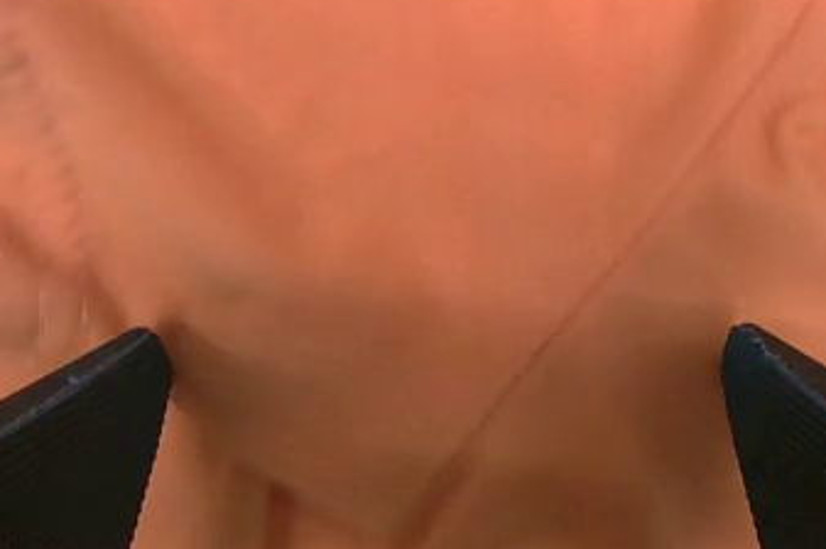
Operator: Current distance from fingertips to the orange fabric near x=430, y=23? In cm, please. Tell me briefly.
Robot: Roughly 5.1 cm.
